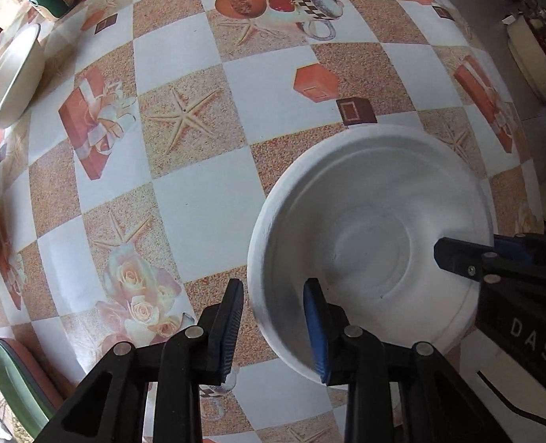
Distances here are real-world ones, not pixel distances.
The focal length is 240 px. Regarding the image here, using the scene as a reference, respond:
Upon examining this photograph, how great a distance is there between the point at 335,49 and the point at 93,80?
0.189 metres

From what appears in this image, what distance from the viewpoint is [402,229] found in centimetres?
13.1

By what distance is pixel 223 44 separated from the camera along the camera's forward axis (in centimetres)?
13.5

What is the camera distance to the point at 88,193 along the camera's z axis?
0.430 feet

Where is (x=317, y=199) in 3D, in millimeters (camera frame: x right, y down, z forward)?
(21, -10, 112)

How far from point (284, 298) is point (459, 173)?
4.06 inches

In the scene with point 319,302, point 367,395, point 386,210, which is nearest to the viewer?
point 367,395

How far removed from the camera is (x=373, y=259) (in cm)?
13.2

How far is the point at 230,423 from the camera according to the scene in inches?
5.31

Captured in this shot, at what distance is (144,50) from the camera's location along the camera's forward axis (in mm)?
132

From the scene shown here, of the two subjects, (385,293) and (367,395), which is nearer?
(367,395)

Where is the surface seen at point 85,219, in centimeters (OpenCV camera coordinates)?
(-12.9, -0.2, 13.1)

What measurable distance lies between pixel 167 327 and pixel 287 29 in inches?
8.76

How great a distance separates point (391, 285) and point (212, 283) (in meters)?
0.107

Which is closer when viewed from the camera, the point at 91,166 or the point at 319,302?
the point at 319,302

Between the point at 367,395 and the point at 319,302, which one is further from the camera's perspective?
the point at 319,302

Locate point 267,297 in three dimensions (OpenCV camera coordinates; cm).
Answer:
(-0.2, 3.0, 9.1)

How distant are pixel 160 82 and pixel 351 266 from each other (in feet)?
0.563

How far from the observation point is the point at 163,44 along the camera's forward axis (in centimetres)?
13.3

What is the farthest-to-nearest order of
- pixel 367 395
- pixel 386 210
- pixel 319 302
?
1. pixel 386 210
2. pixel 319 302
3. pixel 367 395

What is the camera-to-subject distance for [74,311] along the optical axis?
129 millimetres

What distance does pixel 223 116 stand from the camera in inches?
5.33

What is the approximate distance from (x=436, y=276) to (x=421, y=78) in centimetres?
15.0
